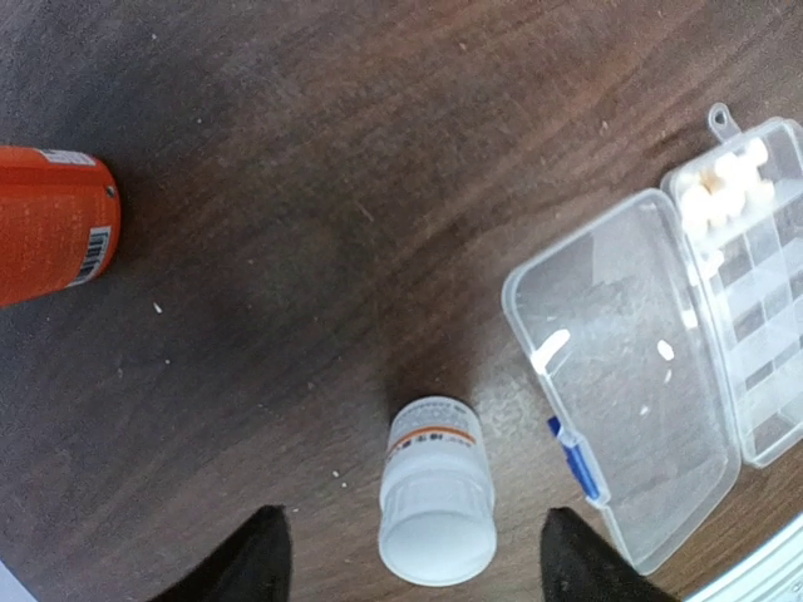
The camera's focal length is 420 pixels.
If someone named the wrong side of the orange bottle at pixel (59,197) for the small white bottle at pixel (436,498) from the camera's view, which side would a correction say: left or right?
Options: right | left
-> right
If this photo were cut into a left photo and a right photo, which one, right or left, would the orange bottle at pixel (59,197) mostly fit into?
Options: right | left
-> left
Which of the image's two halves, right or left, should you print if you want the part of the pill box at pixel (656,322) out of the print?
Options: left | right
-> left
